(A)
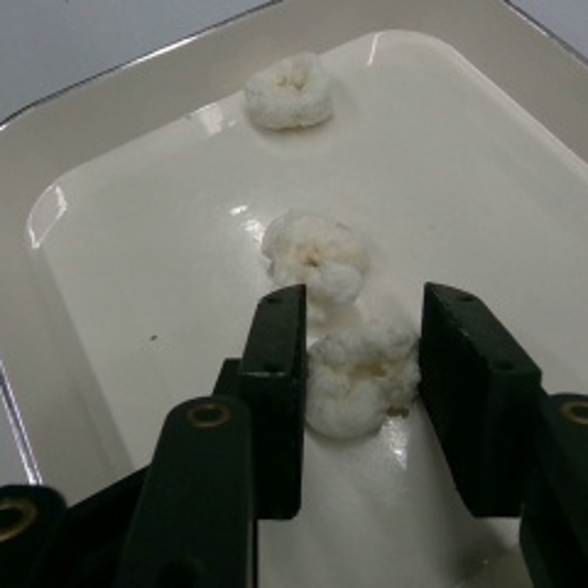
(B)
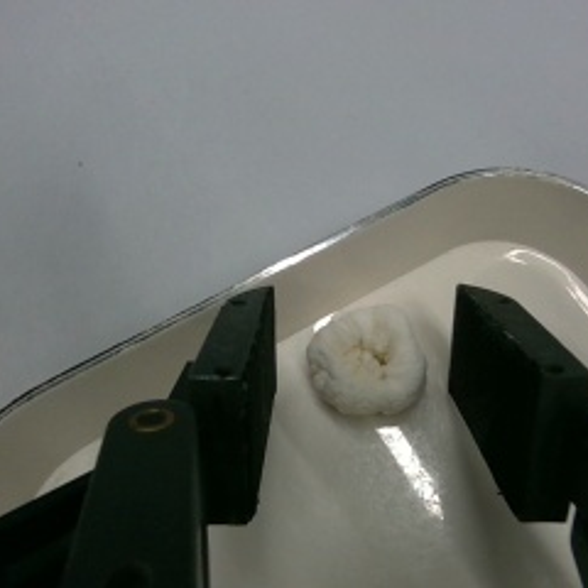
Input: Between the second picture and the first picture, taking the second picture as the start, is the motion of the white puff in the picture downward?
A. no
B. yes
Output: A. no
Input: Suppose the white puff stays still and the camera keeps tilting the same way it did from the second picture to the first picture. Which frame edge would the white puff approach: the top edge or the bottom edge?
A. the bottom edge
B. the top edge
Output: B. the top edge
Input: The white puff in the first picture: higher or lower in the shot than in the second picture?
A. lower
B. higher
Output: B. higher
